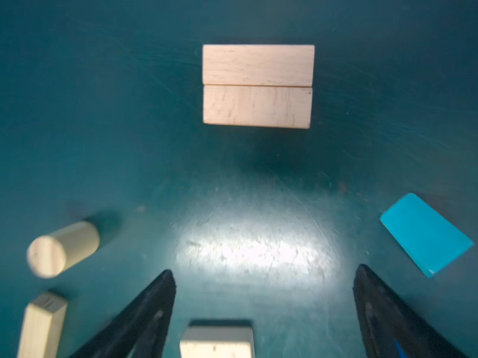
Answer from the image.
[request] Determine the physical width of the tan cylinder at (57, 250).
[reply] My estimate is 1.1 in.
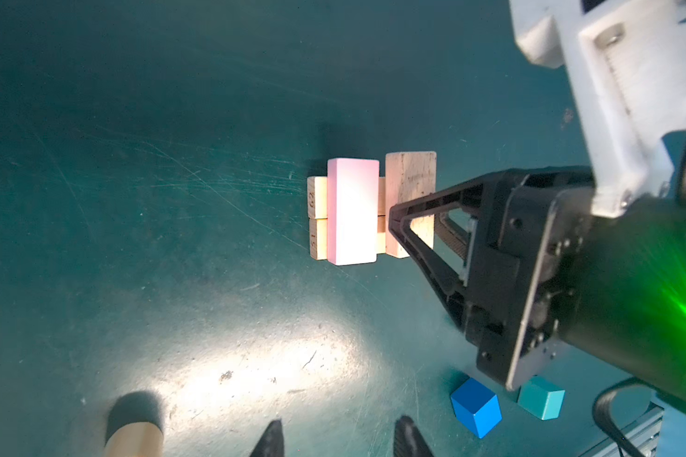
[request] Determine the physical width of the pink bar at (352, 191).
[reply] My estimate is 1.3 in.
